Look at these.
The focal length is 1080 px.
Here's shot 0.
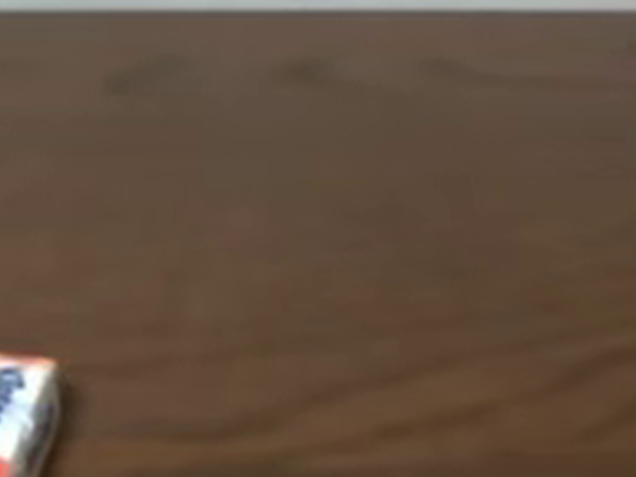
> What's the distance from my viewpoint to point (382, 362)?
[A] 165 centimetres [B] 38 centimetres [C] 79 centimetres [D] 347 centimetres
[B] 38 centimetres
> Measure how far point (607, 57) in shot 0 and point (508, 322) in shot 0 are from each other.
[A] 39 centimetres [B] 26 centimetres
[B] 26 centimetres
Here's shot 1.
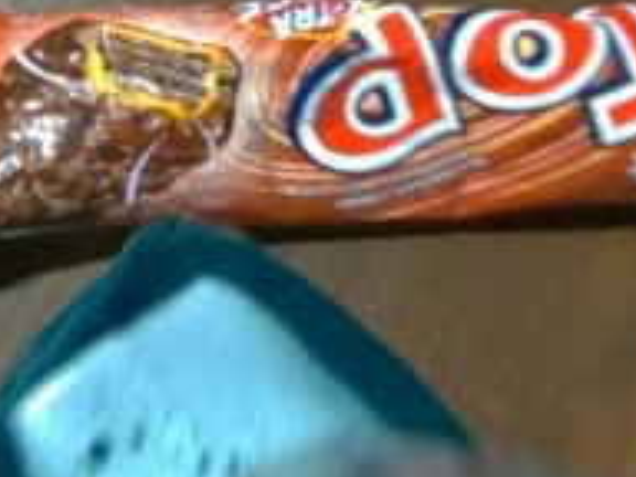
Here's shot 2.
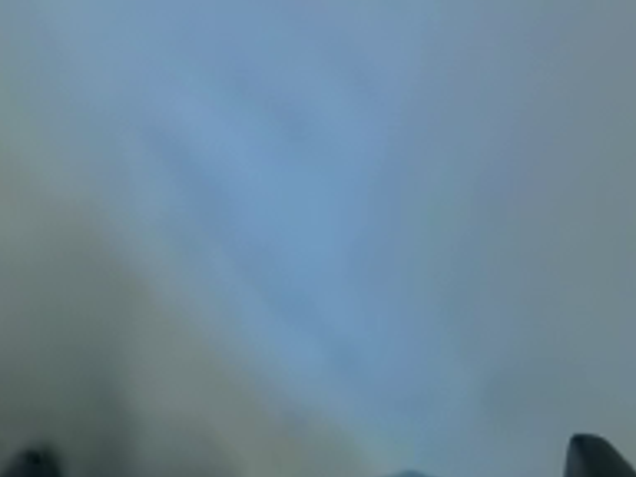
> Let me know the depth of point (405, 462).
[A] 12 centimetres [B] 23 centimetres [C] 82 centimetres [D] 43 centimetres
[B] 23 centimetres
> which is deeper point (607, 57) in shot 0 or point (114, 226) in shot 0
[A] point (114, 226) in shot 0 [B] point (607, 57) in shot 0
[B] point (607, 57) in shot 0
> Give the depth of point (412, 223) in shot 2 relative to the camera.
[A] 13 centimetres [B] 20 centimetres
[B] 20 centimetres
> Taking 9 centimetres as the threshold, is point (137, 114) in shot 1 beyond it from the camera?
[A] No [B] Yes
[B] Yes
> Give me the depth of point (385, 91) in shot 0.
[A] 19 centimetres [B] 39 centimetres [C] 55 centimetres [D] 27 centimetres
[C] 55 centimetres
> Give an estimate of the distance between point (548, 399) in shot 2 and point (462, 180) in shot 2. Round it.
5 centimetres
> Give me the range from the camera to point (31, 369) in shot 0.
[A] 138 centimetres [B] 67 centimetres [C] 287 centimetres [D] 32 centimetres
[D] 32 centimetres
